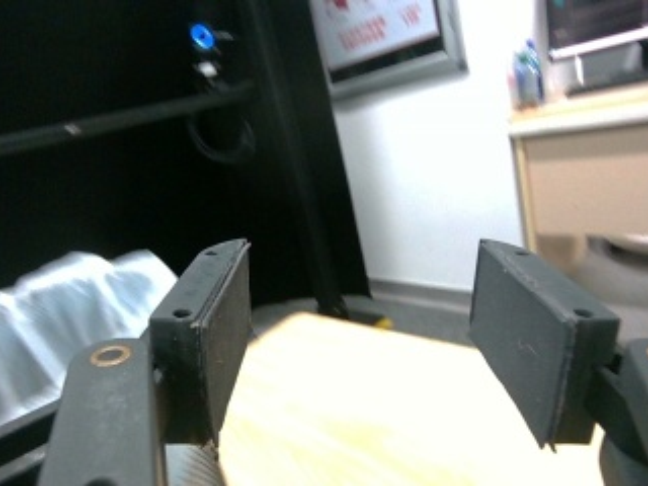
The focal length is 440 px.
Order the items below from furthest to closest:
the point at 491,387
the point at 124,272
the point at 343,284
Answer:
1. the point at 343,284
2. the point at 491,387
3. the point at 124,272

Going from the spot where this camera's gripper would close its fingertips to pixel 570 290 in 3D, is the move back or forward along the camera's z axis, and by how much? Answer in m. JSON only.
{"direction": "back", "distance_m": 0.037}

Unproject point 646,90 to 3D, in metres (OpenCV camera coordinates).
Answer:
(0.922, -0.437, 1.242)

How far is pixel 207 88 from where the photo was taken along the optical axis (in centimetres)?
153.4

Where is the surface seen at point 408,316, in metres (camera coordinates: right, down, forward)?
(0.357, 0.313, 1.868)

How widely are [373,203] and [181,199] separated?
32.18 inches

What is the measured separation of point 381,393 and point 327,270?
1.31 meters

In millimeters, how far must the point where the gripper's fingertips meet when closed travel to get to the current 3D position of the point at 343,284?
1767

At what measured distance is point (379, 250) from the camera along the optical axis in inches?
79.75

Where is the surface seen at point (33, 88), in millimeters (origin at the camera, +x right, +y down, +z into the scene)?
(-777, -415, 1169)

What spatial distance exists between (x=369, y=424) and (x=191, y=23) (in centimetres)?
144.9

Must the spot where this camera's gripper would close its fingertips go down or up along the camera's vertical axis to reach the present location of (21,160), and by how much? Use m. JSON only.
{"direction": "up", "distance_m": 0.226}

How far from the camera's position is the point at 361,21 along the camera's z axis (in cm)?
158.9

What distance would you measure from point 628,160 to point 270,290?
133.9 centimetres

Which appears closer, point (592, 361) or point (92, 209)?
point (592, 361)

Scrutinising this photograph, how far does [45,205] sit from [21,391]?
1.10m

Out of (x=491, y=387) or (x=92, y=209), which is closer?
(x=491, y=387)

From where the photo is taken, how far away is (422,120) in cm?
161.0

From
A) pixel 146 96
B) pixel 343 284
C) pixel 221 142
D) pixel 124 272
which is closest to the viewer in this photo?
pixel 124 272

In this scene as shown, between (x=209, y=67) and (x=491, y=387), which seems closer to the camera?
(x=491, y=387)

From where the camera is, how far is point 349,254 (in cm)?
178.9

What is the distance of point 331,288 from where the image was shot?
6.080ft

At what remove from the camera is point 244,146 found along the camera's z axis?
170.3cm

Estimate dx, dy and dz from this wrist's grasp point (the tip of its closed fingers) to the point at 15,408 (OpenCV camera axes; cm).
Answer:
(-22.5, 10.9, 19.4)

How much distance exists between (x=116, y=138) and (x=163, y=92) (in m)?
0.22

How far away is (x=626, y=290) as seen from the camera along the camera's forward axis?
162.9 centimetres

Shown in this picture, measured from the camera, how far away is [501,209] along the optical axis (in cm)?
155.9
